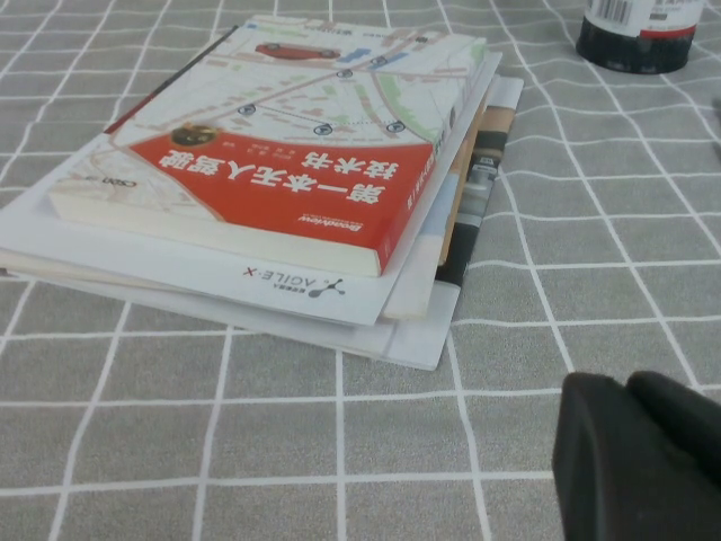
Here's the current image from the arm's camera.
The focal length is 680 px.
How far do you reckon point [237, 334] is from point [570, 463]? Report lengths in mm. ~216 mm
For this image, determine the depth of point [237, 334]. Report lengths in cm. ~30.6 cm
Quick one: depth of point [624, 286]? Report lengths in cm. ~32.7 cm
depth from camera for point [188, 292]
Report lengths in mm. ~318 mm
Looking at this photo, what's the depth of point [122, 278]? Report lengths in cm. ~31.6 cm
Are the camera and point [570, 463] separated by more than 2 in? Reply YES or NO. YES
